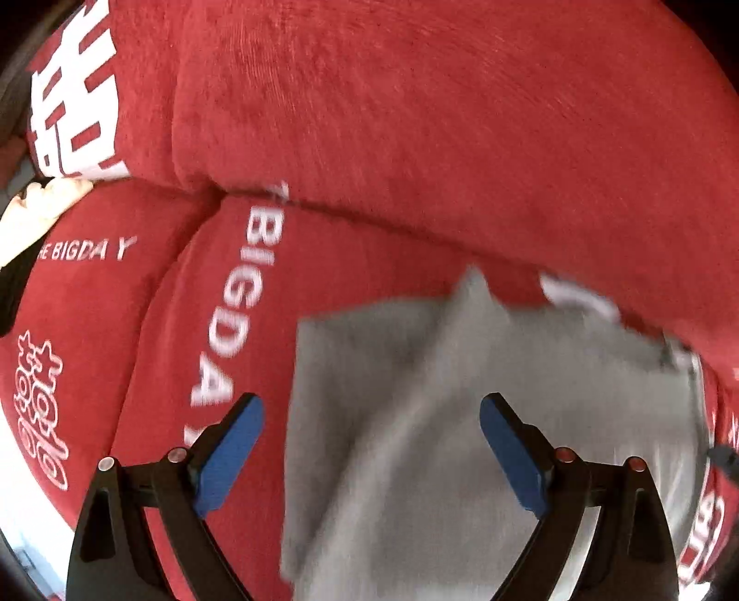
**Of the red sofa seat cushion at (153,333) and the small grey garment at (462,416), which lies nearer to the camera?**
small grey garment

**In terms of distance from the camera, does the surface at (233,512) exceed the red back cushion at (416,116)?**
Yes

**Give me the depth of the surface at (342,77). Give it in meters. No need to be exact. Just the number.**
0.09

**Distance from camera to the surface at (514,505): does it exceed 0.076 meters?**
Yes

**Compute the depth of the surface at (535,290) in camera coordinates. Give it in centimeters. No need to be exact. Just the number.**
18

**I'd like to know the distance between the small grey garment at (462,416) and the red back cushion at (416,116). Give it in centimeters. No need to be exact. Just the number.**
15

